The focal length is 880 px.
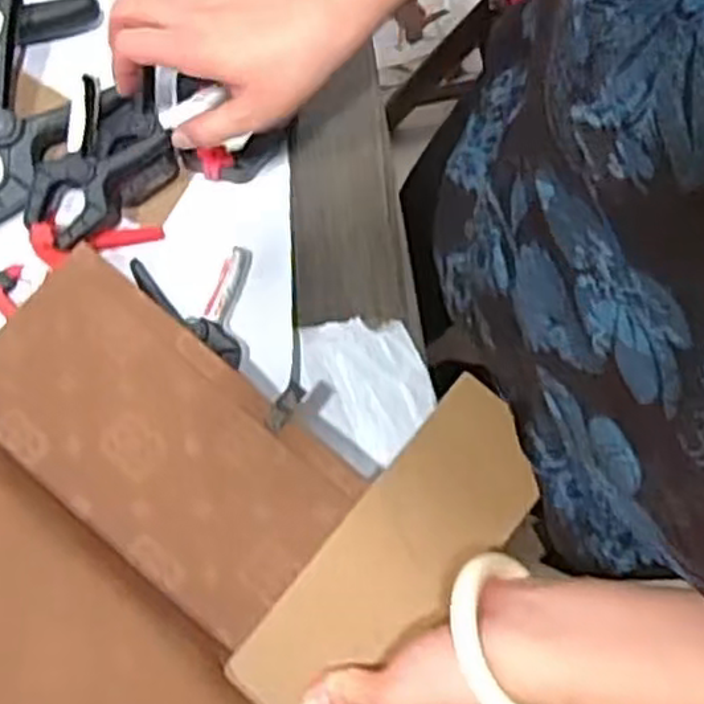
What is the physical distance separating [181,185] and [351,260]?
0.13 metres

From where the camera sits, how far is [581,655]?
45.3 centimetres

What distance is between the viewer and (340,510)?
55.2 cm

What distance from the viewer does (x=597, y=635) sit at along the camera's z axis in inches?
17.90

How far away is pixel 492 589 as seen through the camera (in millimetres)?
504

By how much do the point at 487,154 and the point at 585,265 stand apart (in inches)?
7.10

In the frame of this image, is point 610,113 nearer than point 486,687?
Yes

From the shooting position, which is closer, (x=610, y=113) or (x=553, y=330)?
(x=610, y=113)

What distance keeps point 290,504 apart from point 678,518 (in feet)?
0.90

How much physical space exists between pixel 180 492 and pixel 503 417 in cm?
20.3

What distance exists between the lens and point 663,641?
1.429 feet

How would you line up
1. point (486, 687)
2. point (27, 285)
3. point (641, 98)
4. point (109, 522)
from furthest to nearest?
point (27, 285) > point (109, 522) > point (486, 687) > point (641, 98)

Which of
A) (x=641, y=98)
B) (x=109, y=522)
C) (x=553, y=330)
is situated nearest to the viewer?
(x=641, y=98)

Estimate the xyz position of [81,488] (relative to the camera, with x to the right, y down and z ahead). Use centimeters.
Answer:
(-16.4, 8.3, 53.2)

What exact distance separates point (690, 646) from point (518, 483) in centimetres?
14.9

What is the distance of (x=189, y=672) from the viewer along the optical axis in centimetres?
51.1

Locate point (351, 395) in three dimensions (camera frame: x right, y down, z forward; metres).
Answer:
(-0.002, 0.028, 0.629)

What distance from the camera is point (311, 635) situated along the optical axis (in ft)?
1.74

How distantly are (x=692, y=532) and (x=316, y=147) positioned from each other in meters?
0.41

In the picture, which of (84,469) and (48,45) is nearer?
(84,469)

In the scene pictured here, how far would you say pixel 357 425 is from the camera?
0.63m

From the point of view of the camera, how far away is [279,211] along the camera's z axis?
0.63 m

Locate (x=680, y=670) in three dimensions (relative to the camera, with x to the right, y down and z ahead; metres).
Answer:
(0.138, 0.133, 0.424)
